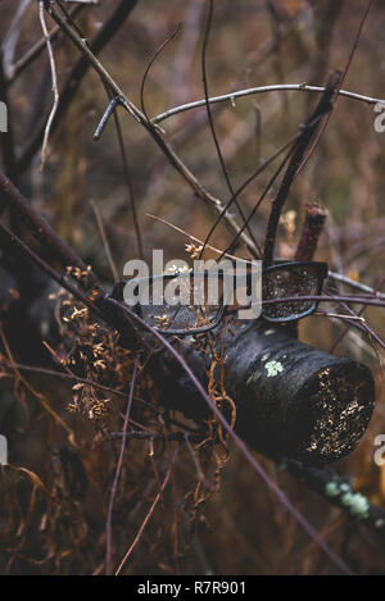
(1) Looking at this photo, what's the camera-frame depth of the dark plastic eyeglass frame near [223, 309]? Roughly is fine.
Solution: 48 centimeters
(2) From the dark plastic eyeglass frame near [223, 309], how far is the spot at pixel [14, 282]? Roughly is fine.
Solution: 25 centimeters
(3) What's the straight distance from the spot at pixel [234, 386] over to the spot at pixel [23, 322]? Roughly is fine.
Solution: 23 centimeters
